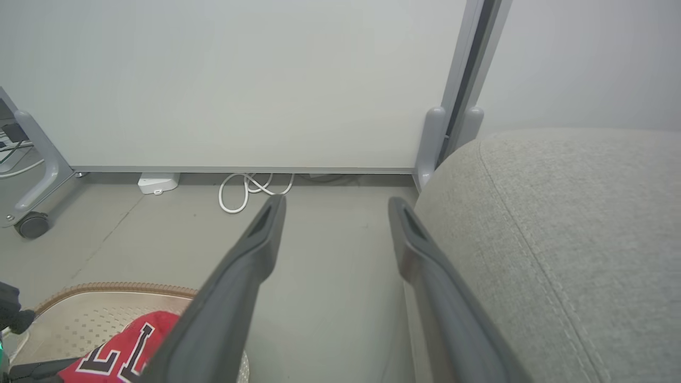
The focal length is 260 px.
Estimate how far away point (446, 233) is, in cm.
24.4
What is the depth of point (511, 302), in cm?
16.1
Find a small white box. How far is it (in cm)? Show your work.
Location: (156, 184)
Opposite edges: (138, 184), (177, 184)
Apparent size = 177 - 138 = 39 px
Actual size ≈ 9.9 cm
Depth = focal length * actual size / apparent size = 260 * 9.9 / 39 = 66.0 cm
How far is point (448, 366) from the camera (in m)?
0.055
